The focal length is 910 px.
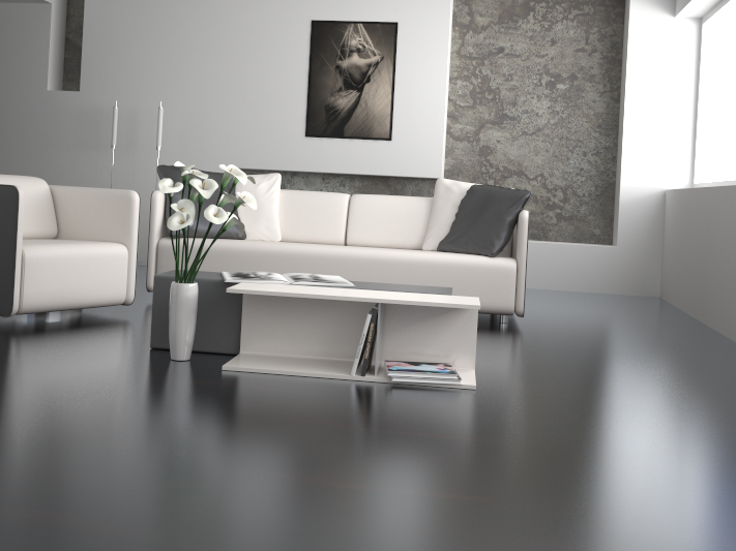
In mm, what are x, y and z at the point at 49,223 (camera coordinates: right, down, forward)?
(-1755, -286, 4985)

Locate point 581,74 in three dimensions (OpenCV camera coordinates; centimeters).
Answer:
(181, -170, 764)

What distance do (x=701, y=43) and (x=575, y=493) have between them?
5836 mm

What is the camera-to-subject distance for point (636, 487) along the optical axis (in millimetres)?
2379

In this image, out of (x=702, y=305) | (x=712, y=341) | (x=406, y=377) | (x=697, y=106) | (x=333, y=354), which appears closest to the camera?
(x=406, y=377)

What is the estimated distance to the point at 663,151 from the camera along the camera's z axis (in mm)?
7331

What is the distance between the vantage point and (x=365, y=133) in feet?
25.1

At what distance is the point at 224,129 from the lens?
308 inches

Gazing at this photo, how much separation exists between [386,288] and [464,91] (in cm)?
435

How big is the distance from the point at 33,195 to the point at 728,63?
5.37 metres

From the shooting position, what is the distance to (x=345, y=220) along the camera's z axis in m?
5.89

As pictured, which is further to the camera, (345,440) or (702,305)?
(702,305)

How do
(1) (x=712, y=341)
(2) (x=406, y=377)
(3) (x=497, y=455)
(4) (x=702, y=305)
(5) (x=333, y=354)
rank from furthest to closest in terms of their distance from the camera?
(4) (x=702, y=305), (1) (x=712, y=341), (5) (x=333, y=354), (2) (x=406, y=377), (3) (x=497, y=455)

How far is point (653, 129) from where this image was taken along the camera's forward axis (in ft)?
24.0

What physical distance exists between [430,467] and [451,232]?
129 inches

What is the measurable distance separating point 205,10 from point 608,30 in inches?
136

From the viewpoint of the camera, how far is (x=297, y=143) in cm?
774

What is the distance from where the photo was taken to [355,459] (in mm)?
2476

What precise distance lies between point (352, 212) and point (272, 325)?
2.21m

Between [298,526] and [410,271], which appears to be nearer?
[298,526]

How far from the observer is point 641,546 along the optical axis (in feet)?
6.49

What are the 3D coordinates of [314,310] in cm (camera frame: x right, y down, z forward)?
(-22, 14, 377)

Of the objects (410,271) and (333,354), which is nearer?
(333,354)
